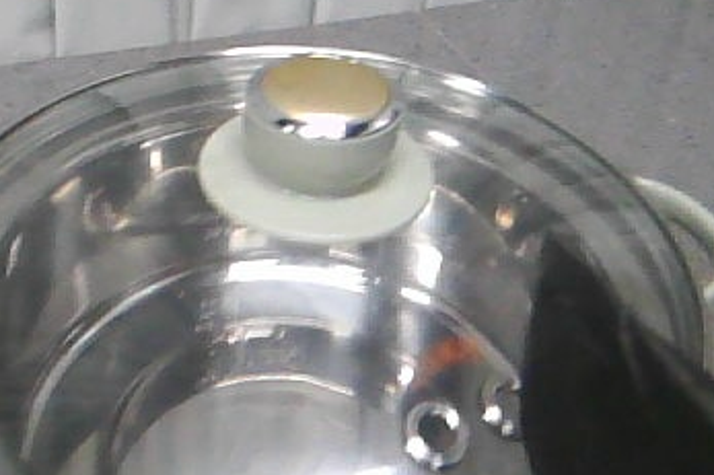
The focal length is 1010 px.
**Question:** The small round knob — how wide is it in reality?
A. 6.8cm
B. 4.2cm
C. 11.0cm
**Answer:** B

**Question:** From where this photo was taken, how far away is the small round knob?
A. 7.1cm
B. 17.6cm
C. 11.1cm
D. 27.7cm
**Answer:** D

